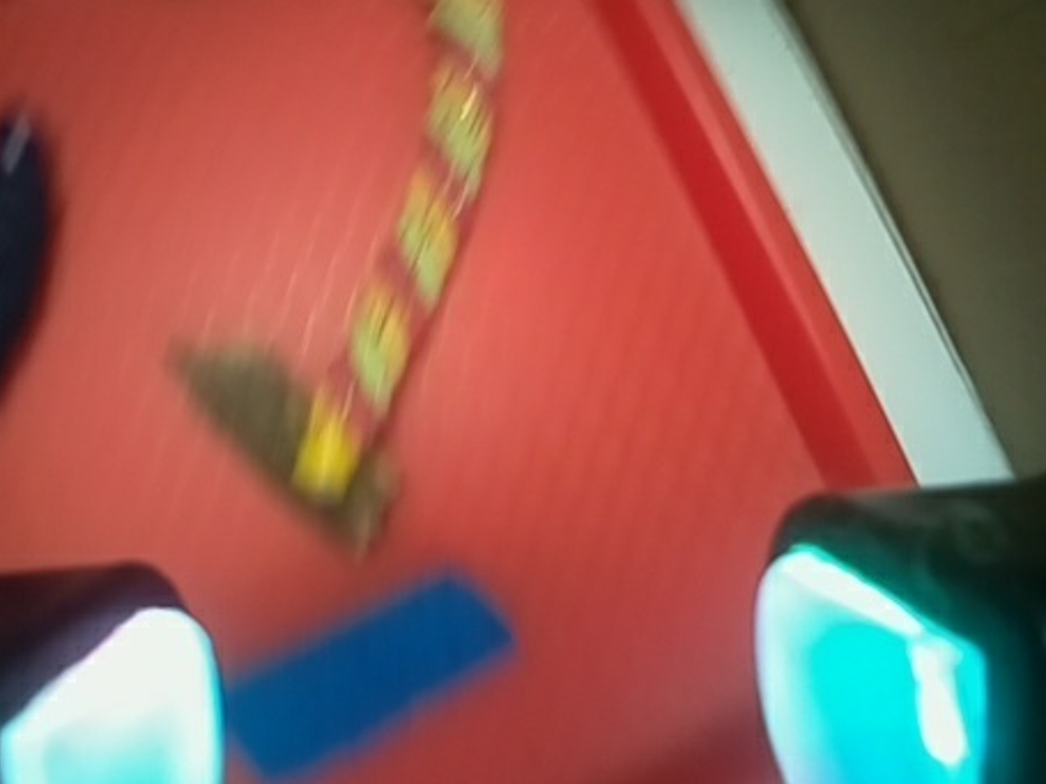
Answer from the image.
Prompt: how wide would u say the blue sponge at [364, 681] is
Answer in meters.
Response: Roughly 0.030 meters

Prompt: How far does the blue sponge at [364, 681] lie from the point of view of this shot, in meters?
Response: Roughly 0.196 meters

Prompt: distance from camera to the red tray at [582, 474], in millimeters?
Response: Roughly 211 millimeters

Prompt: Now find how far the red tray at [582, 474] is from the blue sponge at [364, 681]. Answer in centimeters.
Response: Roughly 8.0 centimeters

